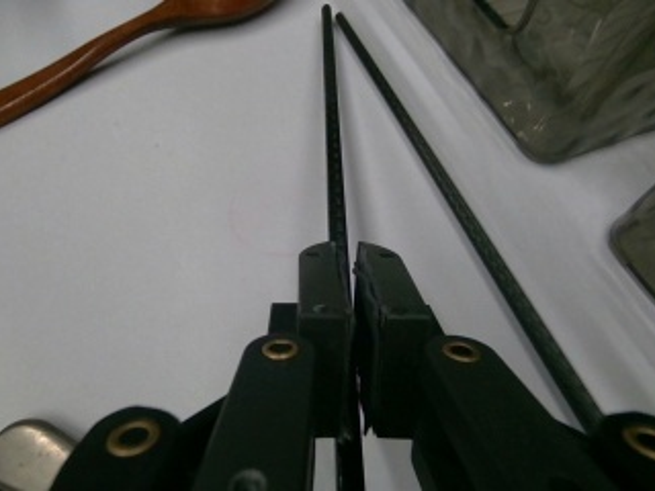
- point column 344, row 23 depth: 0.207 meters
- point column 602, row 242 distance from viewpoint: 0.150 meters
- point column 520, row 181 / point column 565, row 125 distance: 0.023 meters
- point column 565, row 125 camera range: 0.151 meters
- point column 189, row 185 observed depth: 0.164 meters
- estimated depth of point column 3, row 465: 0.114 meters
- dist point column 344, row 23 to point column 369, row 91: 0.045 meters
